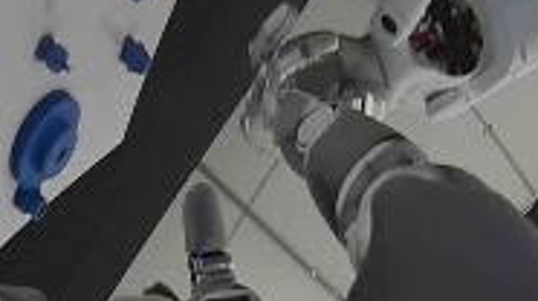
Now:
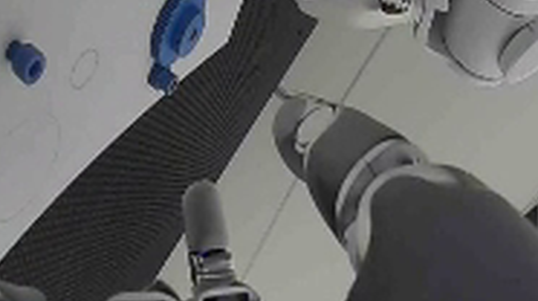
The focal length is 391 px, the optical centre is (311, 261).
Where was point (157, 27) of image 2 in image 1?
[15, 148]
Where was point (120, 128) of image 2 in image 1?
out of view
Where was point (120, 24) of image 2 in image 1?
out of view
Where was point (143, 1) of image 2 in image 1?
out of view
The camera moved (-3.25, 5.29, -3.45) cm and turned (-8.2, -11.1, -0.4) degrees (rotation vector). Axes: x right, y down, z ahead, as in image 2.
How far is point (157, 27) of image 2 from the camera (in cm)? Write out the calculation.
Same point in image 1: (15, 148)
Lens distortion: too large to triangulate
Depth ≈ 26.8 cm
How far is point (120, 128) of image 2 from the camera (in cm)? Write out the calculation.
Same point in image 1: out of view, so can't triangulate
Depth ≈ 31.0 cm
